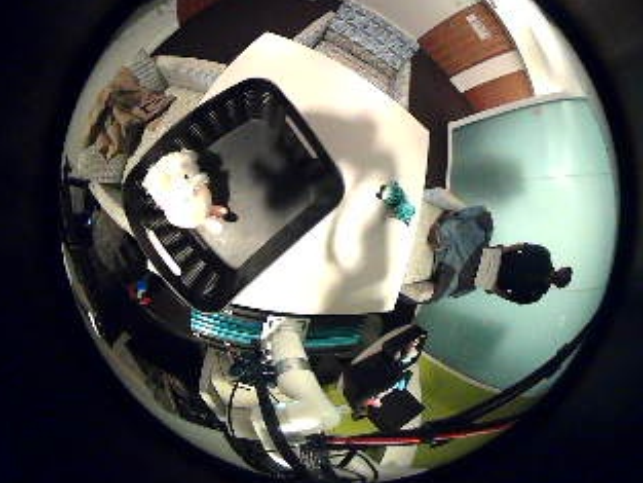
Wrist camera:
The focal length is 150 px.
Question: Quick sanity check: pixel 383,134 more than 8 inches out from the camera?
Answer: yes

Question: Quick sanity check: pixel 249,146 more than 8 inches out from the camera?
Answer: yes

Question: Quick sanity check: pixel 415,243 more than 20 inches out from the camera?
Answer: yes

